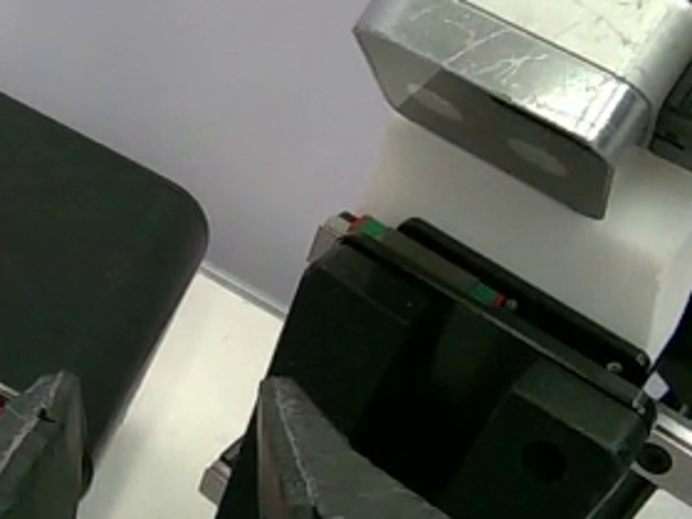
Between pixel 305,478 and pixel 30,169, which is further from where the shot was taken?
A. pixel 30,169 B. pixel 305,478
A. pixel 30,169
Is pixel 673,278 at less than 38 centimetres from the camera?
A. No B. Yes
B. Yes
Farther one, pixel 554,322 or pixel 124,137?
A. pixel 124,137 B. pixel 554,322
A. pixel 124,137
